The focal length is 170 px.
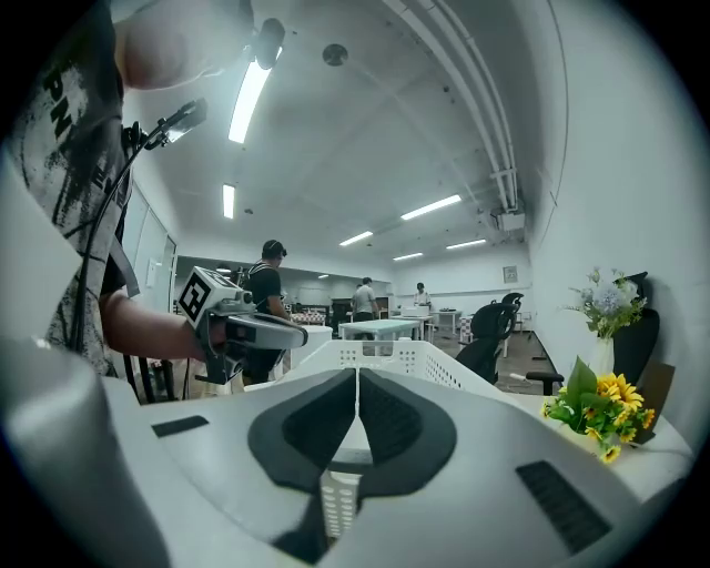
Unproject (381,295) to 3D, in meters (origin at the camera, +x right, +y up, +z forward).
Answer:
(0.856, -0.375, 6.098)

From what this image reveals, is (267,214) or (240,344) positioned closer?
(240,344)

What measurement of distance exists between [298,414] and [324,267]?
17.865ft

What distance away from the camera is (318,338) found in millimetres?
517

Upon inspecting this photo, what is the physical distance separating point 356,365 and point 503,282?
632.7cm

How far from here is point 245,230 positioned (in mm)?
4594

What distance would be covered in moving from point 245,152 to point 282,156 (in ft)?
2.295

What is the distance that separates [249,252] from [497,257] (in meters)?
7.817

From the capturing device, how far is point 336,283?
5.698 metres

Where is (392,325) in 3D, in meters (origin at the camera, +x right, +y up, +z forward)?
(0.527, -0.616, 2.502)

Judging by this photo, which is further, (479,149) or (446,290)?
(446,290)

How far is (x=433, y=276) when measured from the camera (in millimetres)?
5642

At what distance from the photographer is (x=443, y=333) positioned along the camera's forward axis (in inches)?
200.48

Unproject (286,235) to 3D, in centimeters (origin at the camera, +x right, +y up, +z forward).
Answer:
(-227.3, 159.5, 501.3)

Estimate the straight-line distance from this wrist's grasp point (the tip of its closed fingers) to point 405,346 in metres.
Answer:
0.343

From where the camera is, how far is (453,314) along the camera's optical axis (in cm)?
525.5

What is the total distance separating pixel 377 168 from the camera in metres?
2.889

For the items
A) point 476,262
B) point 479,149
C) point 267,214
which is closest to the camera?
point 479,149

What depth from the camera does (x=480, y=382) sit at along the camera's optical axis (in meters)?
0.171

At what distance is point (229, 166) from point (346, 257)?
13.779 feet

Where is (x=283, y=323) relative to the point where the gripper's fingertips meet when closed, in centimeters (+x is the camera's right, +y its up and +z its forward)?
(-10.0, -0.1, 11.9)

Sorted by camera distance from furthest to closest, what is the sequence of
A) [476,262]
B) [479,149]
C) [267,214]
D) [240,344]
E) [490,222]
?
1. [476,262]
2. [267,214]
3. [490,222]
4. [479,149]
5. [240,344]

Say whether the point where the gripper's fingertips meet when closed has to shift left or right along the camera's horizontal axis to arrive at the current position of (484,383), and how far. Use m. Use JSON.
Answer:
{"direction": "right", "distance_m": 0.166}

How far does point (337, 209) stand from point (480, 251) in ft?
15.880

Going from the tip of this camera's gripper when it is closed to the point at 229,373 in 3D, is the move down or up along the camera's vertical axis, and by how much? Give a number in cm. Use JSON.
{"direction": "down", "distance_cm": 6.9}

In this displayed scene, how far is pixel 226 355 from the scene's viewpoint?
188 millimetres
